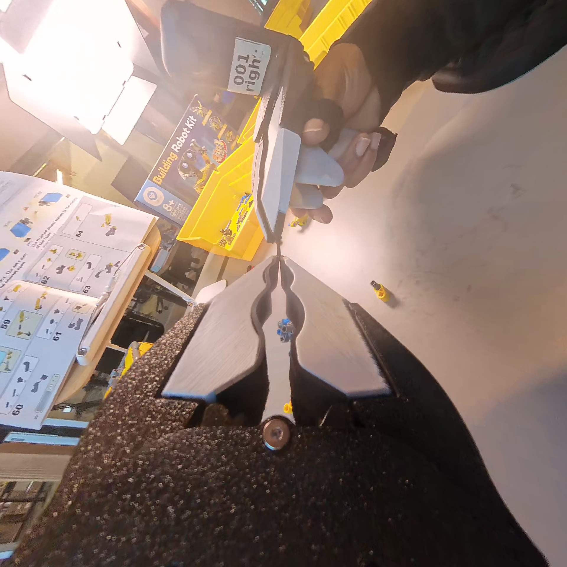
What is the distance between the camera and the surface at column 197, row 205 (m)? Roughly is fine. The camera is 0.62 m from the surface at column 197, row 205.
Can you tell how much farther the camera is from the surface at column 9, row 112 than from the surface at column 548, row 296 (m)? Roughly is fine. By about 2.66 m.
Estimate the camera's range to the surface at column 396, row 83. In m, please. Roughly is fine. 0.20 m from the camera.
